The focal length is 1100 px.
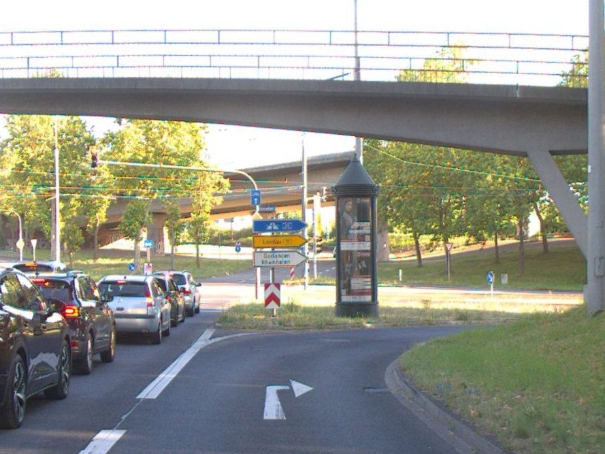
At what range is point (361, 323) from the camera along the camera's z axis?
34.3 metres

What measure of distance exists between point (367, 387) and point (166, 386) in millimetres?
2743

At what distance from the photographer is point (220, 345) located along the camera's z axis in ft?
77.5

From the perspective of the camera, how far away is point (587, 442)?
27.6 ft

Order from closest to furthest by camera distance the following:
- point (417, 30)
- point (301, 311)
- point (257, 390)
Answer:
point (257, 390)
point (417, 30)
point (301, 311)

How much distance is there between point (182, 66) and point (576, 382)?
62.0 ft

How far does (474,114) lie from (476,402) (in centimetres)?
1834

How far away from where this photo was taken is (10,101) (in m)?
31.9

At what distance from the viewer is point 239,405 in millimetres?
12582

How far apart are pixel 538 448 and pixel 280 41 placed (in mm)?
21419

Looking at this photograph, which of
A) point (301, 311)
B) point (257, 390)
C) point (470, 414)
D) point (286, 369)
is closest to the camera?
point (470, 414)

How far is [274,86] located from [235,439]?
19549 mm

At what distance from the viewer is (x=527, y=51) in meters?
27.3

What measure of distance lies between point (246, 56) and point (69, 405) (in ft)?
71.7

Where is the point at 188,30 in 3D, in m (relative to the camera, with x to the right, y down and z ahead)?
(-3.04, -4.98, 29.34)

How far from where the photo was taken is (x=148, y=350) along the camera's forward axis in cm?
2110

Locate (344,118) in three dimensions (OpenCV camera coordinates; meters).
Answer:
(1.10, -2.78, 29.56)

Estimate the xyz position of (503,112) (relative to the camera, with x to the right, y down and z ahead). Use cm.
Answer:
(518, -280, 2861)

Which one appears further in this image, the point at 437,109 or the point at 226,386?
the point at 437,109

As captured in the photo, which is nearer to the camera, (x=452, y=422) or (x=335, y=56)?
(x=452, y=422)

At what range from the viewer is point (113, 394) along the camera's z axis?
1342 centimetres

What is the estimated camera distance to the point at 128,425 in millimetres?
10736

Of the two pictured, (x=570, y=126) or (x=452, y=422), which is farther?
(x=570, y=126)
